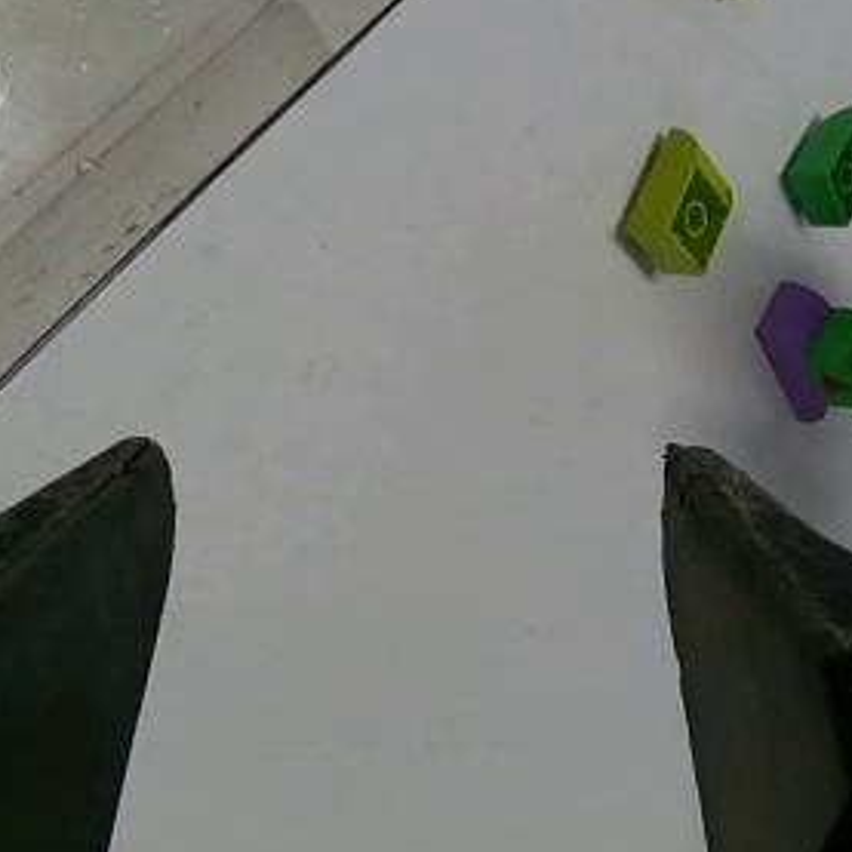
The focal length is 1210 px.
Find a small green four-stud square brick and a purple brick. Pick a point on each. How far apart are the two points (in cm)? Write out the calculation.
Small green four-stud square brick: pixel (675, 222), depth ≈ 45.3 cm
Purple brick: pixel (798, 309), depth ≈ 53.2 cm
Offset in the image plane ≈ 7.5 cm
Depth offset = 53.2 - 45.3 = 7.9 cm
Straight-line distance = √(offset in the image plane² + depth offset²) = √(7.5² + 7.9²) = 10.9 cm
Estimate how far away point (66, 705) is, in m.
0.110
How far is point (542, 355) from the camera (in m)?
0.433
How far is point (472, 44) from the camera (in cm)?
39.6
